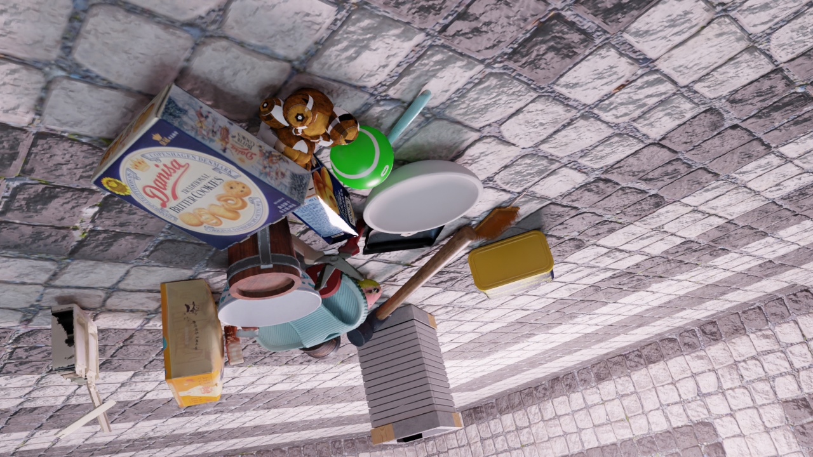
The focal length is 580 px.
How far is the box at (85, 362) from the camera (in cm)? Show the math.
Opposite edges: (70, 304), (79, 428)
Actual span across the line of sight ≈ 18.0 cm
Apparent span = sqrt((79 - 70)^2 + (428 - 304)^2) = 124 px
Depth = focal length * actual span / apparent span = 580 * 18.0 / 124 = 84.2 cm
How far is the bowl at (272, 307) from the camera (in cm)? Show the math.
Opposite edges: (217, 313), (319, 294)
Actual span across the line of sight ≈ 14.9 cm
Apparent span = sqrt((319 - 217)^2 + (313 - 294)^2) = 104 px
Depth = focal length * actual span / apparent span = 580 * 14.9 / 104 = 83.1 cm
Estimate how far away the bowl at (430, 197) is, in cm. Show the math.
Opposite edges: (363, 214), (482, 184)
Actual span across the line of sight ≈ 15.1 cm
Apparent span = sqrt((482 - 363)^2 + (214 - 184)^2) = 123 px
Depth = focal length * actual span / apparent span = 580 * 15.1 / 123 = 71.2 cm
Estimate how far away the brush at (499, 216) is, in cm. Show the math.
Opposite edges: (474, 232), (525, 191)
Actual span across the line of sight ≈ 9.9 cm
Apparent span = sqrt((525 - 474)^2 + (232 - 191)^2) = 65 px
Depth = focal length * actual span / apparent span = 580 * 9.9 / 65 = 88.3 cm
